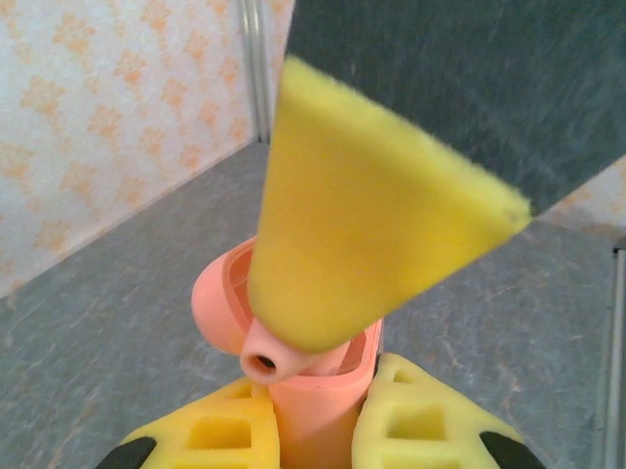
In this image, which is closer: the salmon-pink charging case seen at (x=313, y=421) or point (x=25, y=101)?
The salmon-pink charging case seen at (x=313, y=421).
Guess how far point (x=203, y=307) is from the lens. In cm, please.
7.6 cm.
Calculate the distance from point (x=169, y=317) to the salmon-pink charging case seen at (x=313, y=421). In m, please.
0.493 m.
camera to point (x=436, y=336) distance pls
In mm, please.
492 mm.
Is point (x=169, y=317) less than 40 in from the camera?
Yes.
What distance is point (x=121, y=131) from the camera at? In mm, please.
658 mm.
